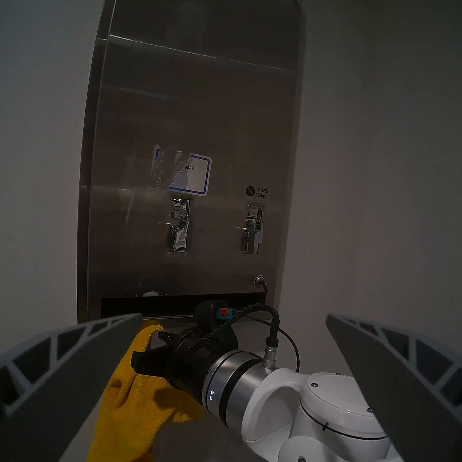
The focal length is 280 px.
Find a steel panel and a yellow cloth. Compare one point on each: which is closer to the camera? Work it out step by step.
Steel panel: pixel (197, 108), depth: about 38.5 cm
Yellow cloth: pixel (129, 417), depth: about 30.5 cm
Compare the depths: 30.5 < 38.5
Closer: yellow cloth
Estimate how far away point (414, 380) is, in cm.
6.3
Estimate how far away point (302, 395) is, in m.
0.20
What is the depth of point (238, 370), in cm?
25.8
